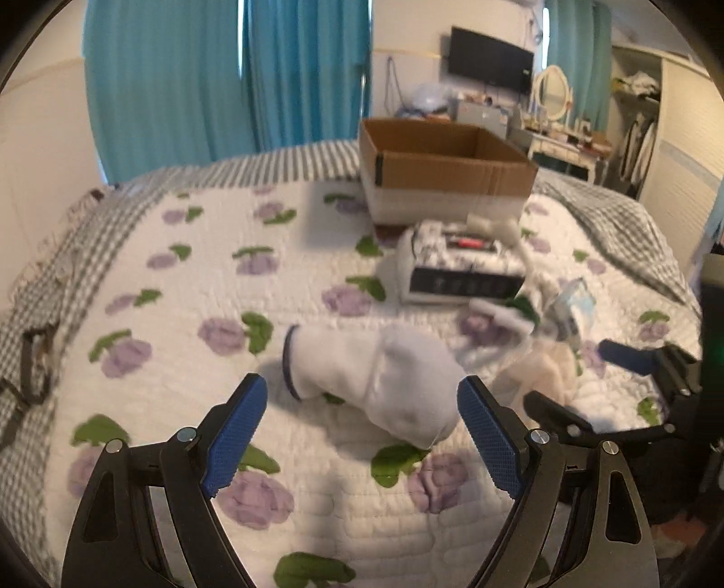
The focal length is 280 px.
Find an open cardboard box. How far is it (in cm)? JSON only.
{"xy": [444, 172], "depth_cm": 26.9}
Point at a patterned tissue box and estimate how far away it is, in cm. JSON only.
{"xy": [457, 272], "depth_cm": 23.3}
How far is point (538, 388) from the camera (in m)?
0.161
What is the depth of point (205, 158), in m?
1.172
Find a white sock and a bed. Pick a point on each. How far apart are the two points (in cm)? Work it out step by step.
White sock: pixel (376, 376), depth ≈ 16.8 cm
Bed: pixel (181, 281), depth ≈ 26.9 cm
Offset in the image plane ≈ 22.3 cm
Depth offset = 26.9 − 16.8 = 10.1 cm
Total distance = √(offset in the image plane² + depth offset²) = √(22.3² + 10.1²) = 24.5 cm
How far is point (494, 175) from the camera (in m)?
0.274
